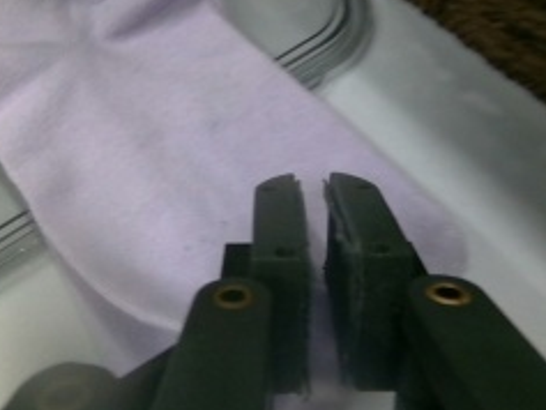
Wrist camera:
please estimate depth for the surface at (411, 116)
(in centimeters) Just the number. 15.1
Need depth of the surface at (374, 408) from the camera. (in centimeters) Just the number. 10.7
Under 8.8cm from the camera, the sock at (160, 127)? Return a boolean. false
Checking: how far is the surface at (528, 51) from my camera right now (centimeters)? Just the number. 14.0
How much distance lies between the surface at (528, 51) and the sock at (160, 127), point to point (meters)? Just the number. 0.104
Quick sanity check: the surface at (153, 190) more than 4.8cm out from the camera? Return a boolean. true
